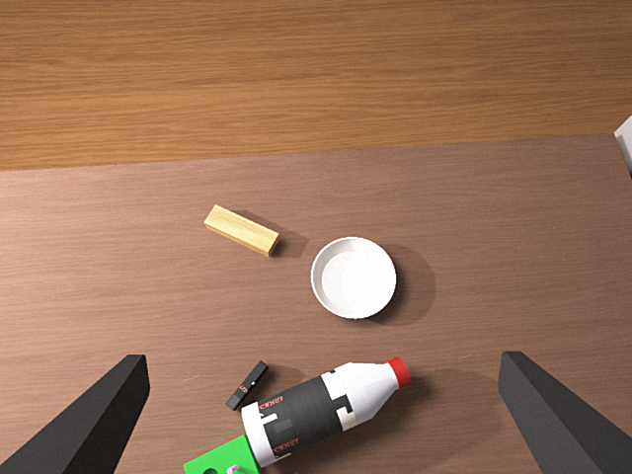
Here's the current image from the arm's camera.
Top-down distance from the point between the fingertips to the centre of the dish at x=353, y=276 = 140 millimeters
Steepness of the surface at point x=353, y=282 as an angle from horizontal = 0°
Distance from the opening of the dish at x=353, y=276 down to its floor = 14 millimeters
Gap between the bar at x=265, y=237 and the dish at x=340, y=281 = 51 millimeters
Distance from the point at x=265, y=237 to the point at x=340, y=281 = 97 millimeters
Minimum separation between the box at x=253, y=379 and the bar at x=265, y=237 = 116 millimeters
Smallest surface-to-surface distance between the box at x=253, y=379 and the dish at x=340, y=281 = 83 millimeters
